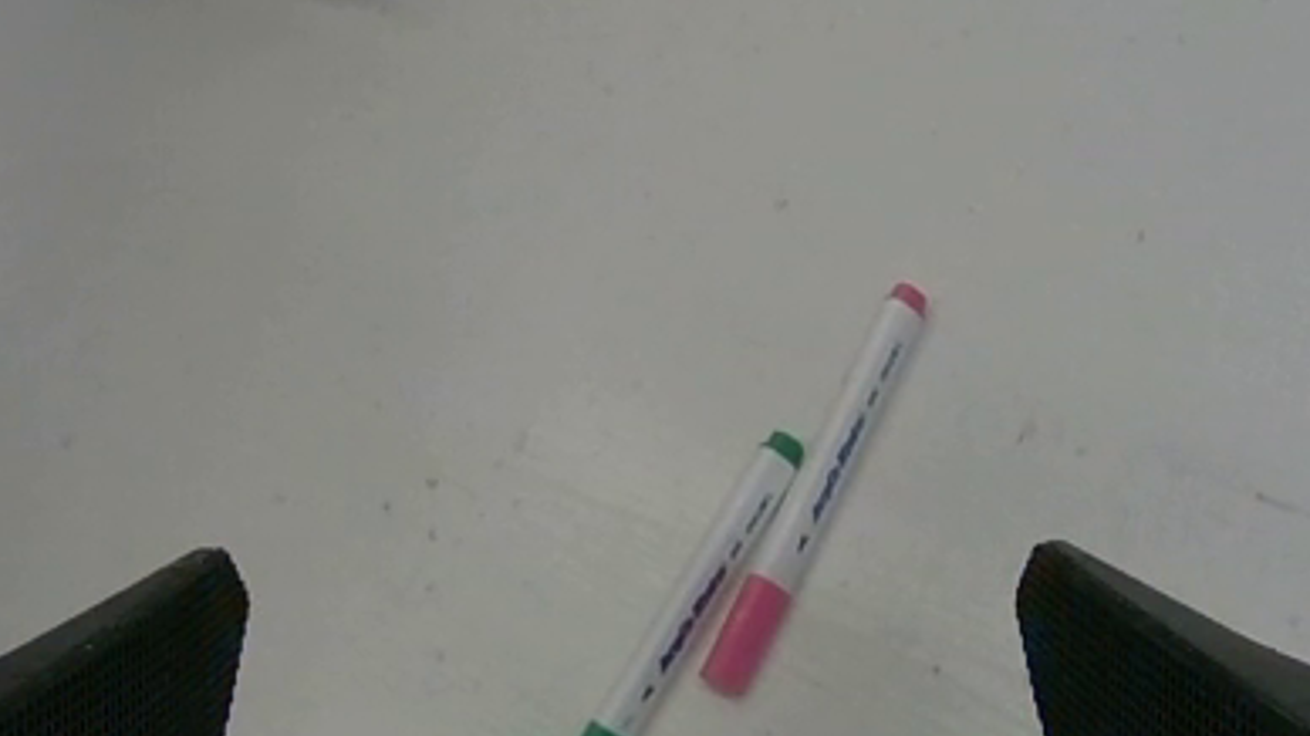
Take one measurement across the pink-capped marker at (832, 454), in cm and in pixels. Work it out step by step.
True span ≈ 12.3 cm
Opposite edges: (719, 691), (912, 289)
Span in the image = sqrt((912 - 719)^2 + (691 - 289)^2) = 446 px
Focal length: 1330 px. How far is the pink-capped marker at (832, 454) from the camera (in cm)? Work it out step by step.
Depth = focal length * true span / span in the image = 1330 * 12.3 / 446 = 36.7 cm
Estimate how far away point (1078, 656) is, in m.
0.13
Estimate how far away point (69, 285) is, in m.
0.46
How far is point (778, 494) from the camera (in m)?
0.36
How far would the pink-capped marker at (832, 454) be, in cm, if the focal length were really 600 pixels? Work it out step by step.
Depth = focal length * true span / span in the image = 600 * 12.3 / 446 = 16.5 cm
